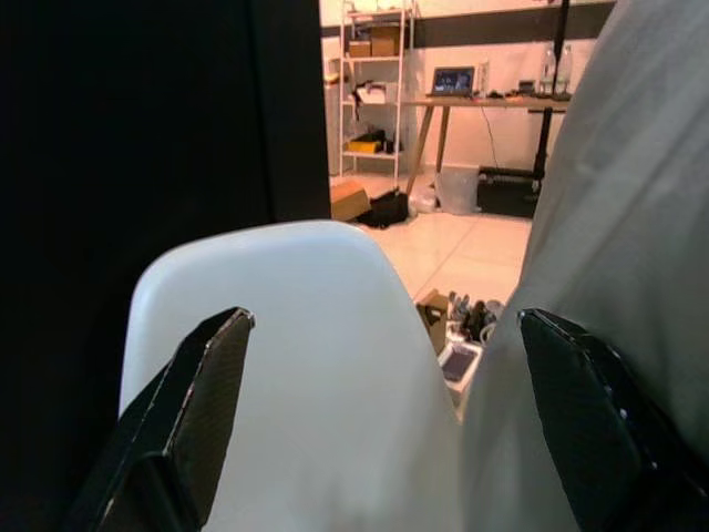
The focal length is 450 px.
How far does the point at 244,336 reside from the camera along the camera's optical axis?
0.347 feet

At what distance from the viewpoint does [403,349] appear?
0.442m

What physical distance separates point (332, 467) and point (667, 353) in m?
0.385

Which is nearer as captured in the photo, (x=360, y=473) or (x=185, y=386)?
(x=185, y=386)

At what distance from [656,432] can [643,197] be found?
0.150ft

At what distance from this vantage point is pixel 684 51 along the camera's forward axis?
0.097 metres

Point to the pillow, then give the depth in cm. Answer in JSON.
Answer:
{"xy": [620, 222], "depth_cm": 9.5}

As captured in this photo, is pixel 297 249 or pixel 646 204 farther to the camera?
pixel 297 249

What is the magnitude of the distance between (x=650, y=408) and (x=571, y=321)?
2.7cm

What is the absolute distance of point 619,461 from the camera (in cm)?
7.0

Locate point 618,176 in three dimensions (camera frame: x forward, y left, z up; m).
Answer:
(0.099, -0.056, 0.019)

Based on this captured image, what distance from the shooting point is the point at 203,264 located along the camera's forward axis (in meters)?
0.366

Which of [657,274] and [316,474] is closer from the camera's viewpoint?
[657,274]

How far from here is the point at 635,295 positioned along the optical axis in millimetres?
87

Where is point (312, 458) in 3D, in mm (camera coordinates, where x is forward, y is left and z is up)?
(405, 42, -173)

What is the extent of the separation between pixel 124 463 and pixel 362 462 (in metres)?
0.399

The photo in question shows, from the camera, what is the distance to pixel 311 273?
16.03 inches

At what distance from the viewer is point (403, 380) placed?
442 millimetres
